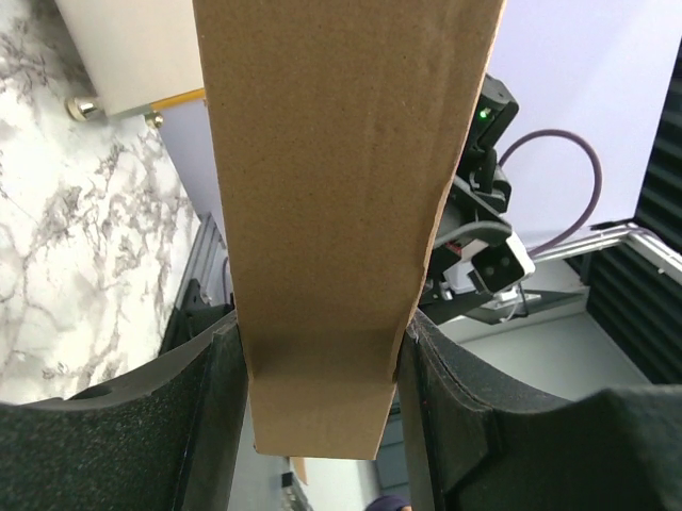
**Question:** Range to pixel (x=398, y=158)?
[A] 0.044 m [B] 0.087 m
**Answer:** B

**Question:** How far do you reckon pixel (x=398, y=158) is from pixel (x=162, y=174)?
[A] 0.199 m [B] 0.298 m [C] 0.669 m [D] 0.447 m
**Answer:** C

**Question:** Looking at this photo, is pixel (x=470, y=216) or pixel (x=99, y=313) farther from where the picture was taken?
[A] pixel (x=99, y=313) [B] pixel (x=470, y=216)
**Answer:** A

